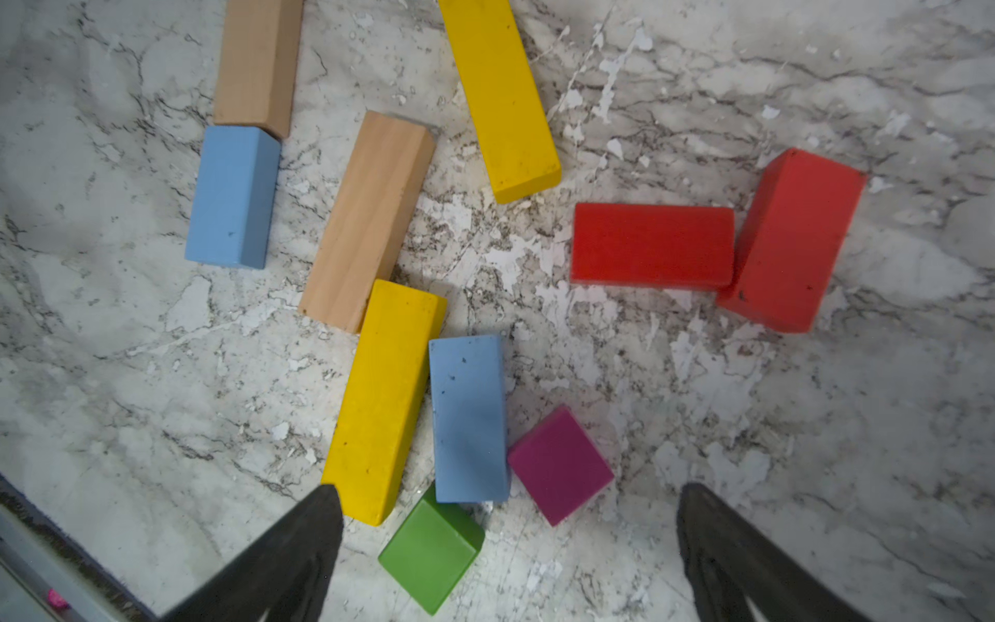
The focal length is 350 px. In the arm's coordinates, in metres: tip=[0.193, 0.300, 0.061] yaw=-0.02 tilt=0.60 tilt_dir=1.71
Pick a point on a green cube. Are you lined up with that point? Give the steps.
Green cube: at (431, 553)
Spot straight below the gripper: (512, 463)
Gap right in the image ~ -0.032 m
Gap up in the image ~ -0.034 m
Image right, in the arm's axes = (cos(yaw), sin(yaw)) = (cos(-0.02), sin(-0.02)) = (1.000, -0.020)
Image up, in the arm's axes = (-sin(yaw), cos(yaw)) = (0.020, 1.000)
Move = gap right * image right + gap up * image up = -0.032 * (1.000, -0.020) + (-0.034) * (0.020, 1.000) = (-0.033, -0.033) m
New position = tip + move = (0.193, 0.300) + (-0.033, -0.033) = (0.160, 0.267) m
Length of the move = sqrt((-0.033)**2 + (-0.033)**2) = 0.047 m
Lined up (within 0.02 m)? 0.047 >= 0.02, so no
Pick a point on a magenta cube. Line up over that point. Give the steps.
Magenta cube: at (560, 462)
Spot straight below the gripper: (512, 463)
Gap right in the image ~ 0.018 m
Gap up in the image ~ 0.000 m
Image right, in the arm's axes = (cos(yaw), sin(yaw)) = (cos(-0.02), sin(-0.02)) = (1.000, -0.020)
Image up, in the arm's axes = (-sin(yaw), cos(yaw)) = (0.020, 1.000)
Move = gap right * image right + gap up * image up = 0.018 * (1.000, -0.020) + 0.000 * (0.020, 1.000) = (0.018, 0.000) m
New position = tip + move = (0.193, 0.300) + (0.018, 0.000) = (0.211, 0.300) m
Length of the move = sqrt(0.018**2 + 0.000**2) = 0.018 m
Lined up already (within 0.02 m)? 0.018 < 0.02, so yes
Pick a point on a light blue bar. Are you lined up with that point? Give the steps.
Light blue bar: at (231, 195)
Spot straight below the gripper: (512, 463)
Gap right in the image ~ -0.130 m
Gap up in the image ~ 0.104 m
Image right, in the arm's axes = (cos(yaw), sin(yaw)) = (cos(-0.02), sin(-0.02)) = (1.000, -0.020)
Image up, in the arm's axes = (-sin(yaw), cos(yaw)) = (0.020, 1.000)
Move = gap right * image right + gap up * image up = -0.130 * (1.000, -0.020) + 0.104 * (0.020, 1.000) = (-0.128, 0.107) m
New position = tip + move = (0.193, 0.300) + (-0.128, 0.107) = (0.065, 0.407) m
Length of the move = sqrt((-0.128)**2 + 0.107**2) = 0.167 m
Lined up (within 0.02 m)? 0.167 >= 0.02, so no
